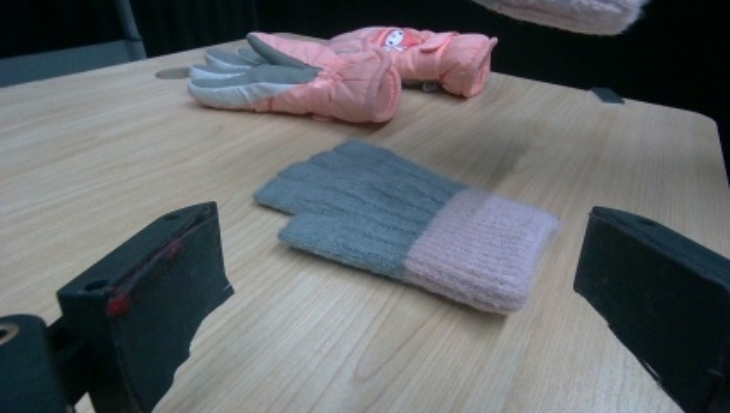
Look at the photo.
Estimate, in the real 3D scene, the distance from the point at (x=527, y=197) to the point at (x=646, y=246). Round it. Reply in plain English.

Straight line: 17 cm.

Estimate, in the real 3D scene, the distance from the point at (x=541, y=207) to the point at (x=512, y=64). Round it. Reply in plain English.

Straight line: 39 cm.

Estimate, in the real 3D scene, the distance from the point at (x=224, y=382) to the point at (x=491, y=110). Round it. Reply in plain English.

Straight line: 33 cm.

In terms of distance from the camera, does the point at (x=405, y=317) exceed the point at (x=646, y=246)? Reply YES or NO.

YES

